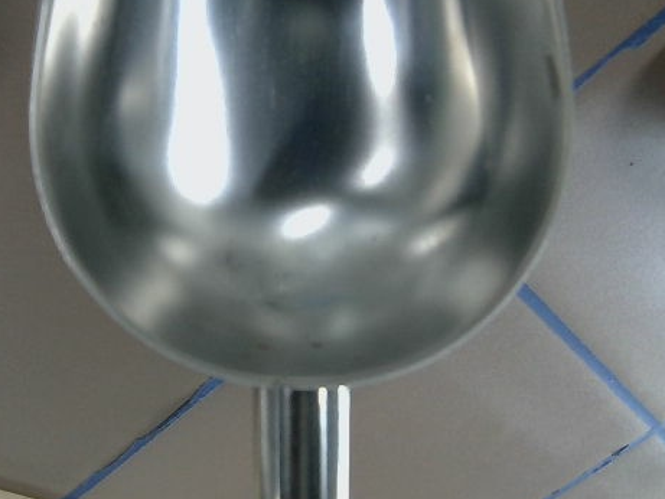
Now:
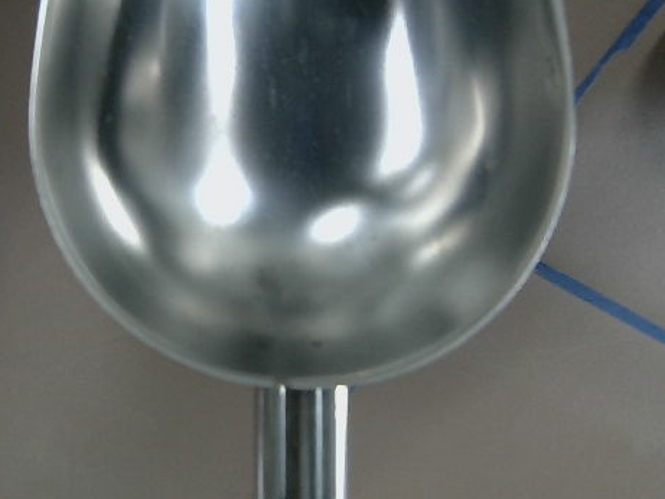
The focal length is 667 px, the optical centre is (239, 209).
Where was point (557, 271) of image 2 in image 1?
hidden
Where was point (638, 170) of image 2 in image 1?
[600, 173]
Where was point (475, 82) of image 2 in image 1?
moved
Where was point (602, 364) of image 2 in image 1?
[505, 350]
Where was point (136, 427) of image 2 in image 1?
[27, 350]
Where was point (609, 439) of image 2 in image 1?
[487, 419]
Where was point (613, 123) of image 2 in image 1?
[597, 121]
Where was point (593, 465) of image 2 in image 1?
[465, 440]
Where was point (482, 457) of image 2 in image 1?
[371, 422]
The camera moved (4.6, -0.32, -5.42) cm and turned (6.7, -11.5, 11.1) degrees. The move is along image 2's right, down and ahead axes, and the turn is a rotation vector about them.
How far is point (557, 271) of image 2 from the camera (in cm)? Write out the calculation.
Same point in image 1: hidden, so can't triangulate
Depth by eye ≈ 43.8 cm
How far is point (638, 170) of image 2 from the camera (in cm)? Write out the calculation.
Same point in image 1: (600, 173)
Lens distortion: small
Without the rotation = (600, 173) rotated by (-6.7, 11.5, -11.1) degrees = (785, 159)
Shift in x = 785 − 638 = 147 px
Pixels from centre = 785 − 239 = 546 px
Depth = (focal length × move right − pixels from centre × move ahead) ÷ shift = (667 × 4.6 − 546 × (-5.42)) ÷ 147 = (3068.2 − (-2959.32)) ÷ 147 = 6027.52 ÷ 147 = 41.0 cm
